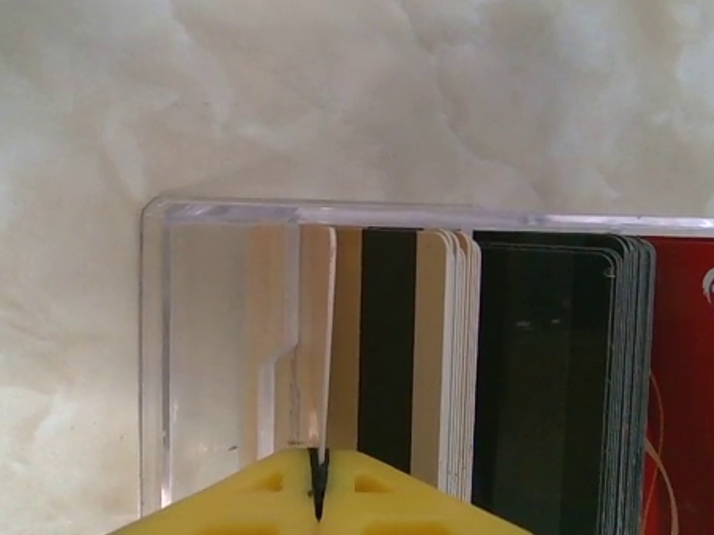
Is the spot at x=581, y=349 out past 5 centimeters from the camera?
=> yes
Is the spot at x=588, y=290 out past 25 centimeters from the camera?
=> no
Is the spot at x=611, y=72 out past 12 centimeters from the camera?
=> yes
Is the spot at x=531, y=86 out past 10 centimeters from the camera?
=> yes
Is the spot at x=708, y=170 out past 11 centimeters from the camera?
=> yes
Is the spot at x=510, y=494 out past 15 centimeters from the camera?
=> no
